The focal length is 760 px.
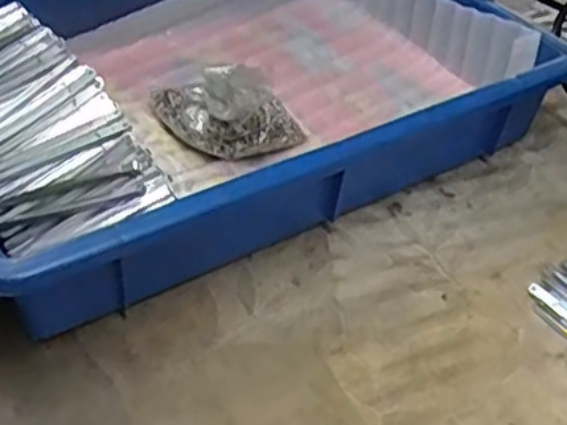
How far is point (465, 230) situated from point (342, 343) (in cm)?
13.1

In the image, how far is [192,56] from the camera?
61.2 cm

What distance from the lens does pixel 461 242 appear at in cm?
50.6

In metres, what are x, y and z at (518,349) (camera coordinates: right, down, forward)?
(0.137, 0.080, 0.449)

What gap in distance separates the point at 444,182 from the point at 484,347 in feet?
0.457

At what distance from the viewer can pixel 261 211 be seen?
439mm

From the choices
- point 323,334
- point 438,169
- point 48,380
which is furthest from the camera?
point 438,169

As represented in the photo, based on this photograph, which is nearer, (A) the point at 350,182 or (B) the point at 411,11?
(A) the point at 350,182

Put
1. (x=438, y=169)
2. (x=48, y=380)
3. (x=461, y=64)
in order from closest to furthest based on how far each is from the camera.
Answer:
(x=48, y=380) → (x=438, y=169) → (x=461, y=64)

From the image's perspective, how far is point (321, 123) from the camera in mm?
564

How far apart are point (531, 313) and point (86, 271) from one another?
265mm

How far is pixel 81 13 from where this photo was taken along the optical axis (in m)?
0.563

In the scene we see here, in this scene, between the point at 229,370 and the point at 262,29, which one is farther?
the point at 262,29

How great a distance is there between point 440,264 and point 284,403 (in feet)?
0.476

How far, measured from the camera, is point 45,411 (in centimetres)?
38.7

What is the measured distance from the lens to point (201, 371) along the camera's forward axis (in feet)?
1.362

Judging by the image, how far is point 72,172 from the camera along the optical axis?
0.413 metres

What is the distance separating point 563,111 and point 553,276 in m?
0.181

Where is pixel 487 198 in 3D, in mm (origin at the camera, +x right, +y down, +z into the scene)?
(143, -10, 540)

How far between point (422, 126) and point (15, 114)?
246mm

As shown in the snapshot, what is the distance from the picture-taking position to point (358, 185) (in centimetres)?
48.3

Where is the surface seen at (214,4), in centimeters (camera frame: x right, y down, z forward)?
(-5.8, -17.5, 64.1)

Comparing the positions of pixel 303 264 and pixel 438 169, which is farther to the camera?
pixel 438 169
